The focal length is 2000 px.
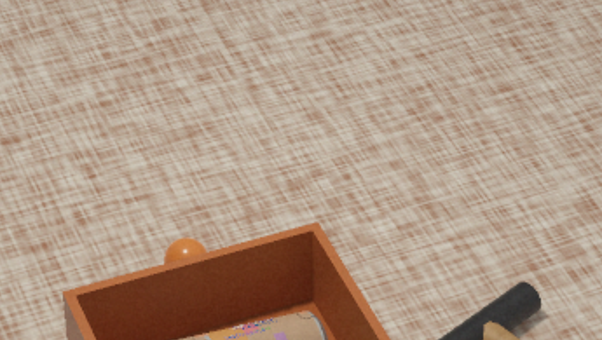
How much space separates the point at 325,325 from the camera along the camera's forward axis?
1.539 metres

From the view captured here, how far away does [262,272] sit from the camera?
152.2 cm

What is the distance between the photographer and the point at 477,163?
1689mm

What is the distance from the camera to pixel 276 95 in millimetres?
1755

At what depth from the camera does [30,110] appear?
173.6 cm

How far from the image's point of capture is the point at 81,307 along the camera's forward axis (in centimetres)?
145.1

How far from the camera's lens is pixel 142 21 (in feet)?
6.014
